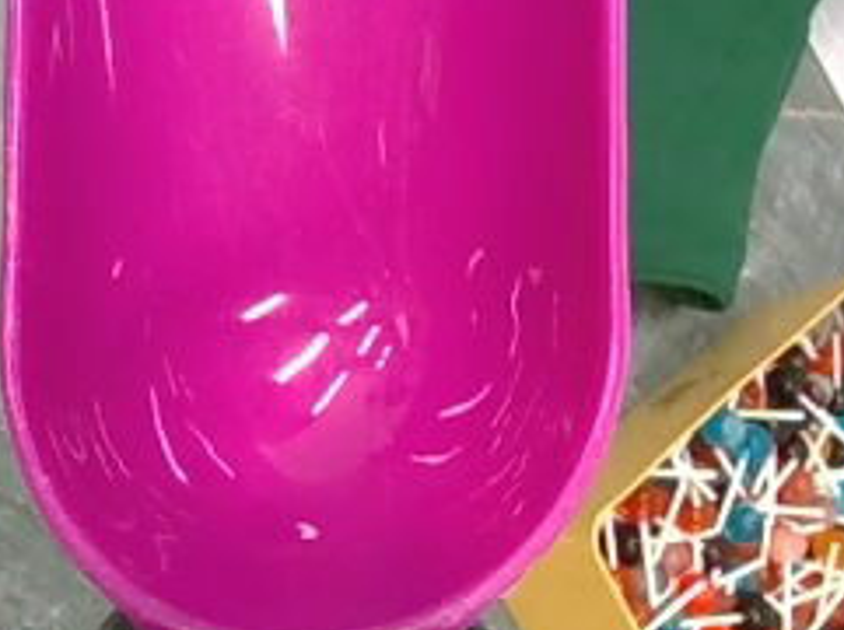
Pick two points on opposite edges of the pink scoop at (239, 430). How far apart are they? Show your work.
Real size ≈ 5.3 cm
Endpoints: (15, 430), (604, 430)
Size in pixels = 604 − 15 = 589 px
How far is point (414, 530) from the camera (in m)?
0.128
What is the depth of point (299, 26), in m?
0.140
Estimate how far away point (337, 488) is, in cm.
13.5
